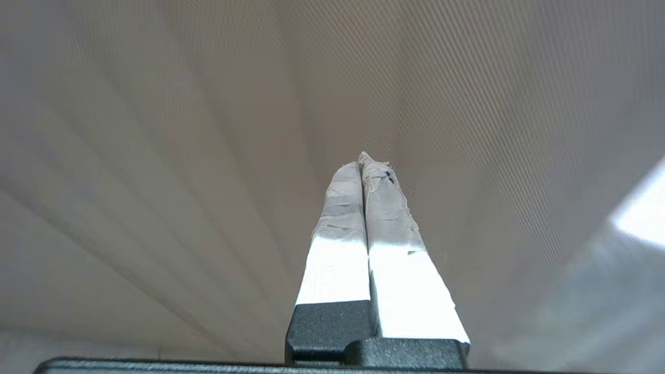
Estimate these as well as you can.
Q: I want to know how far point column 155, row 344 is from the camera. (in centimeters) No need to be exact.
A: 68
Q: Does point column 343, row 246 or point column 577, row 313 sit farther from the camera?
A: point column 577, row 313
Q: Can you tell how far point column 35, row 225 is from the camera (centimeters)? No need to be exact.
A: 32
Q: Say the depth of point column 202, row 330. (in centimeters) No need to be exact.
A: 55
